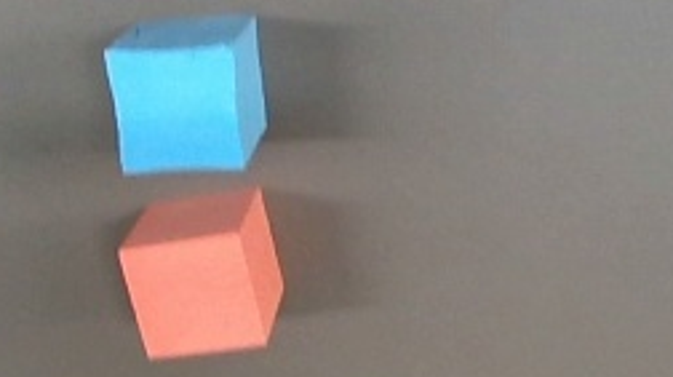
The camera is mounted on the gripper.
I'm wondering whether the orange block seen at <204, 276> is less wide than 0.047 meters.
no
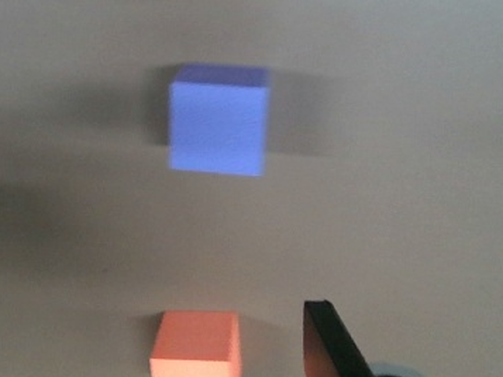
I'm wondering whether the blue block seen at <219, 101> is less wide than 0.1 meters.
yes
